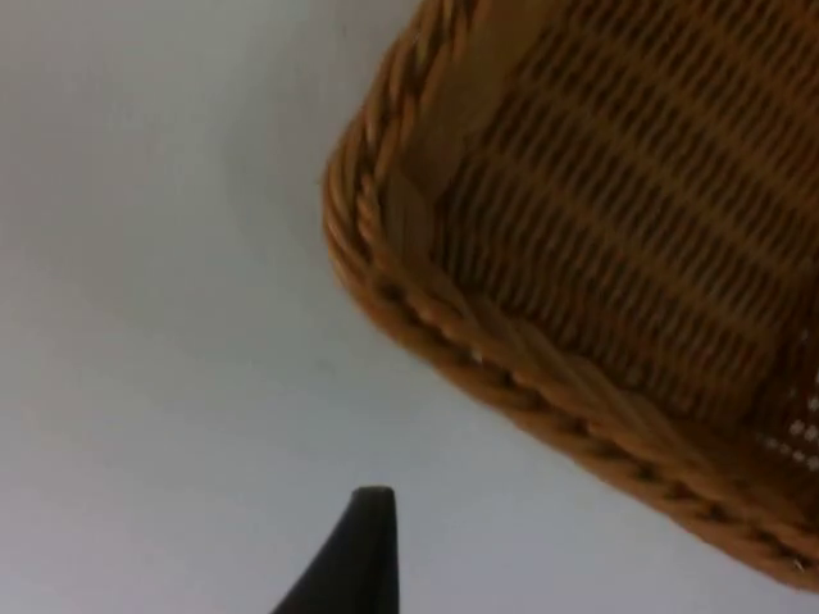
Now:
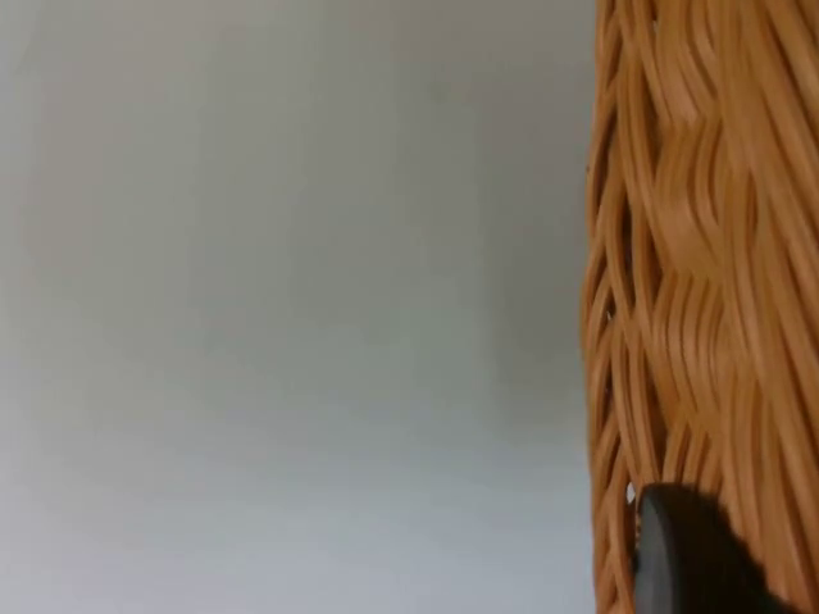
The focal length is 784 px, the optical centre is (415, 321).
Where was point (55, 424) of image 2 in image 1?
out of view
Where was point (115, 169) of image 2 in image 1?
out of view
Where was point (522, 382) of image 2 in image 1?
out of view
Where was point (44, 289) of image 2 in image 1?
out of view
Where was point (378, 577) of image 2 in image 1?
out of view
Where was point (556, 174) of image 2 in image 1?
[439, 503]
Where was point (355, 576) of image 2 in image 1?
out of view
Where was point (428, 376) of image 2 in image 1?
out of view
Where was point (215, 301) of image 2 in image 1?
out of view
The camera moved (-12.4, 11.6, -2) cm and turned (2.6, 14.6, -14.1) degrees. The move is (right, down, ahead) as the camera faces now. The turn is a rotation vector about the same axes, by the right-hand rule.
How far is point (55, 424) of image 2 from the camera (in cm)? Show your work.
Match in image 1: out of view, so can't triangulate
Estimated depth: about 20.6 cm
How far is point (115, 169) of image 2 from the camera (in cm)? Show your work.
Match in image 1: out of view, so can't triangulate
Estimated depth: about 21.2 cm
